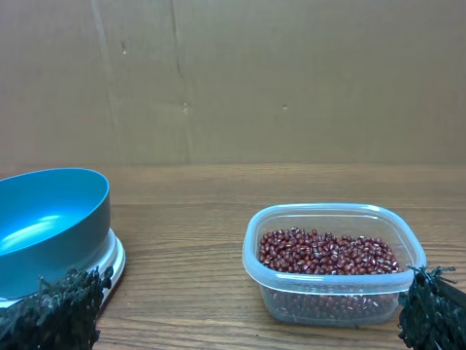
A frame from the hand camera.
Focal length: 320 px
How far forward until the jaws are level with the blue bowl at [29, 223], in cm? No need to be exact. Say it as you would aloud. Twenty-four centimetres
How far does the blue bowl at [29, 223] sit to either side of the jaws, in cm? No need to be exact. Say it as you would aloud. Left twenty-seven centimetres
